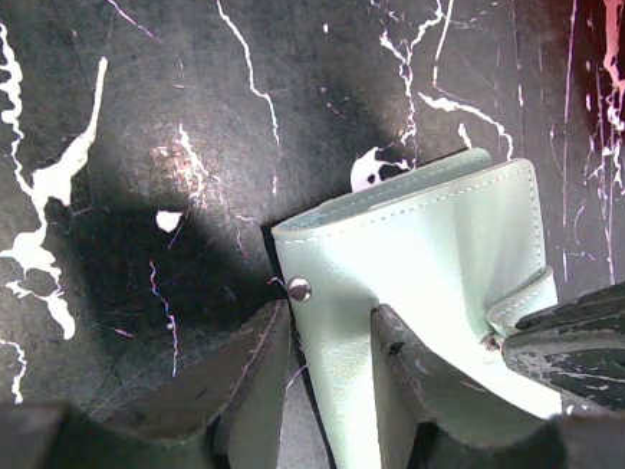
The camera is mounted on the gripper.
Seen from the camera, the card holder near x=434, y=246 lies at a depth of 6.0 inches.
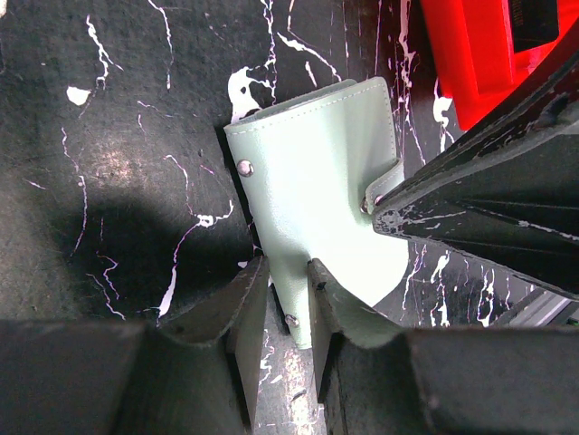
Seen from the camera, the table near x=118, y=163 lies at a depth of 4.5 inches.
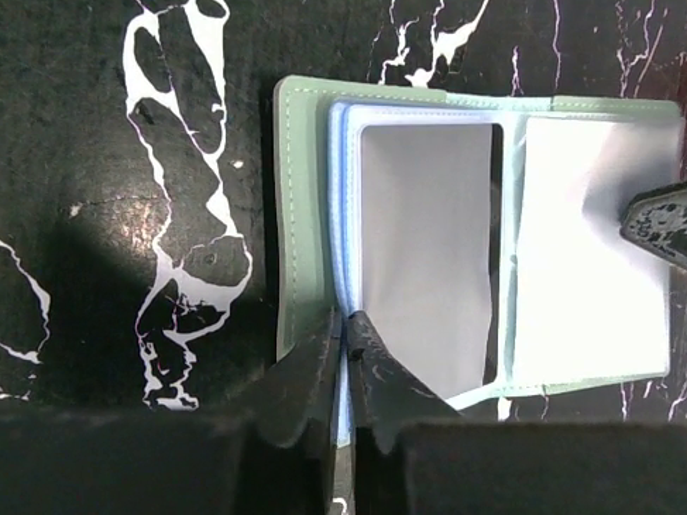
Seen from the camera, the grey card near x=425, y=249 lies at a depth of 6.4 inches.
